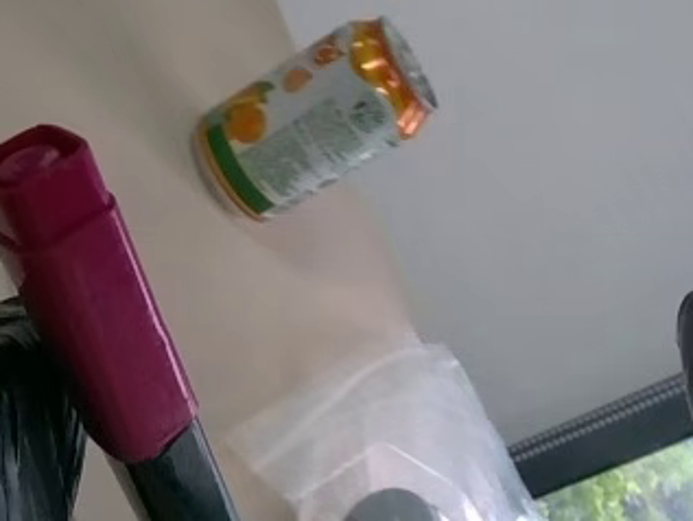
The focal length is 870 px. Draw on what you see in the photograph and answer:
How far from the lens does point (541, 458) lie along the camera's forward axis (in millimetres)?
705

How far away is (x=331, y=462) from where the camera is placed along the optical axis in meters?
0.329

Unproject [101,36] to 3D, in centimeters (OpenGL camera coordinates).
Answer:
(-10.8, 9.9, -37.3)

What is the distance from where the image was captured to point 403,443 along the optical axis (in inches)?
14.51

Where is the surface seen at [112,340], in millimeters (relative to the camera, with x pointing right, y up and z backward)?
(-20, -7, -74)

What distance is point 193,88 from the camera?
43.4 centimetres

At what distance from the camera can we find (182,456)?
8.4cm

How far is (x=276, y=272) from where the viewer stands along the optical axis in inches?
16.52

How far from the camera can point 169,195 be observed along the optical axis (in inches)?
14.31

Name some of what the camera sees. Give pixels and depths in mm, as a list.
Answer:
- pink-capped pen [121, 377]: 76 mm

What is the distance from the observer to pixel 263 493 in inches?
12.07

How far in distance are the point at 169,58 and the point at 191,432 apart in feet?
1.212

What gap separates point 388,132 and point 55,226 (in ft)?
1.049

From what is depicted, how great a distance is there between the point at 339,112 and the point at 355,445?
14.0 cm

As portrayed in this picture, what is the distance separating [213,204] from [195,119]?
0.169 ft
